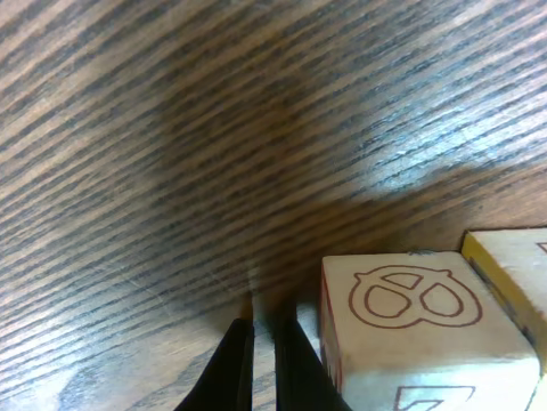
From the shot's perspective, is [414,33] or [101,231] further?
[101,231]

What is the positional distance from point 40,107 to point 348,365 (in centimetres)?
7.3

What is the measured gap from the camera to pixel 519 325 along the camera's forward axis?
0.207ft

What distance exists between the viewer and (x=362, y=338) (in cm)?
6.4

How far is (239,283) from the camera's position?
89 millimetres

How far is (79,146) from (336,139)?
2.01 inches

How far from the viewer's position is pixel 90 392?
11.1cm

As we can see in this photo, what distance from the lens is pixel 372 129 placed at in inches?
2.76

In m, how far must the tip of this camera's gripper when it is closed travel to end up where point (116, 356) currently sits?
0.042

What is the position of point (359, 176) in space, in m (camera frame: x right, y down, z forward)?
(0.017, -0.006, 0.075)

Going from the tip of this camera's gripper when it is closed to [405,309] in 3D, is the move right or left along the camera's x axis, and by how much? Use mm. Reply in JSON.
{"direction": "right", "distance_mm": 28}

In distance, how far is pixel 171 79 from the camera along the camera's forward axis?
2.61 inches

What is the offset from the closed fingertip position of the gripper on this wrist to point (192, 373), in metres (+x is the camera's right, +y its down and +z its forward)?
(-0.019, 0.014, 0.010)

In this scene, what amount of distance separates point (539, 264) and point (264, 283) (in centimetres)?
5.5

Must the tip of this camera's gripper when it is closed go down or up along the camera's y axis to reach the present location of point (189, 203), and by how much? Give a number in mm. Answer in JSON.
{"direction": "up", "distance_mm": 34}

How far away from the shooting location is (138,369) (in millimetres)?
105

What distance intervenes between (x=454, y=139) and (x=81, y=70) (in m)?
0.070

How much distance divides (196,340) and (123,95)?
0.213ft

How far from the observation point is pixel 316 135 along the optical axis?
0.071 metres

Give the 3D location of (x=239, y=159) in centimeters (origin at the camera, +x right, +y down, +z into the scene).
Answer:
(-0.7, -0.9, 7.3)

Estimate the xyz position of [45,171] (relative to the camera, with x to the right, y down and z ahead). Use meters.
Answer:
(-0.048, -0.007, 0.076)

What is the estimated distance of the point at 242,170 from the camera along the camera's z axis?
0.075 meters
